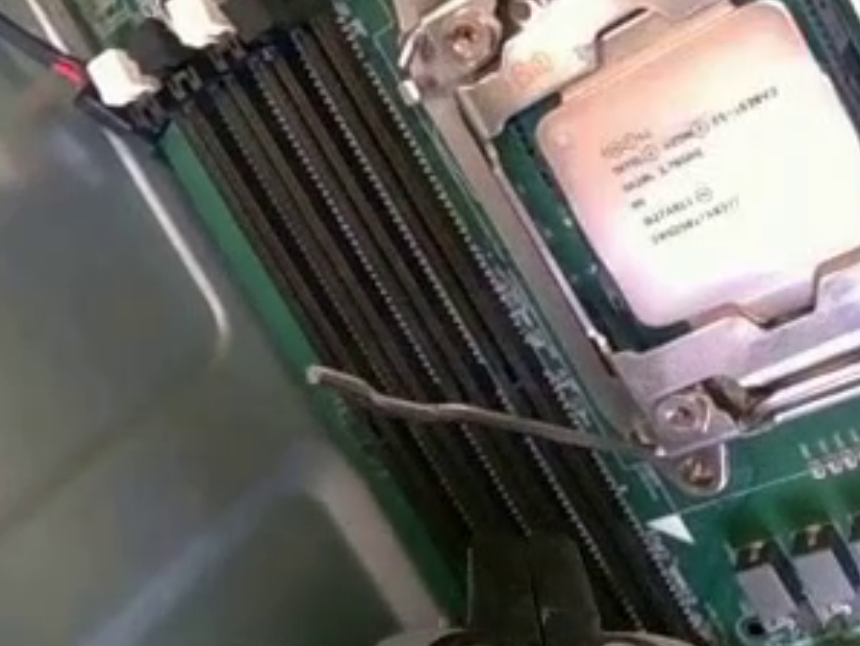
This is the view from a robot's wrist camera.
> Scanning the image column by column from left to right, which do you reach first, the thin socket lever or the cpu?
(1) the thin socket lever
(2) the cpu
(1) the thin socket lever
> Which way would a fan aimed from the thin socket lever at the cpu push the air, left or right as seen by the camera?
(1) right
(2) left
(1) right
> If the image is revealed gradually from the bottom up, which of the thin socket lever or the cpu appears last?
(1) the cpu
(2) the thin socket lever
(1) the cpu
